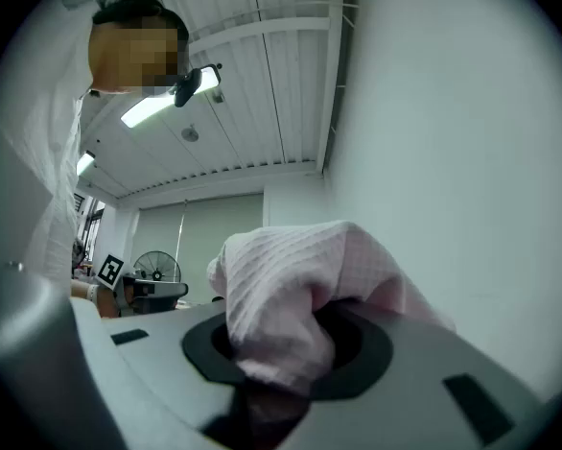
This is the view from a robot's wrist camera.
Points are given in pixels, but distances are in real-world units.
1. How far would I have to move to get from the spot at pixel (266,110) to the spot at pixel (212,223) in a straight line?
1.93 metres
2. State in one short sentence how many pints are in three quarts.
There are six pints in three quarts.
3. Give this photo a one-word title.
Laundry
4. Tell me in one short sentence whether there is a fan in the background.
Yes, there is a fan in the background.
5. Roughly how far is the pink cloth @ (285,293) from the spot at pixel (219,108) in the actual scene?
1.97 metres
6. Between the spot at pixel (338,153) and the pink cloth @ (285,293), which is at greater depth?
the spot at pixel (338,153)
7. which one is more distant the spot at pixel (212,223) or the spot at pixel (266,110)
the spot at pixel (212,223)
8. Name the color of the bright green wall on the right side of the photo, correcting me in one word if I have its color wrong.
White
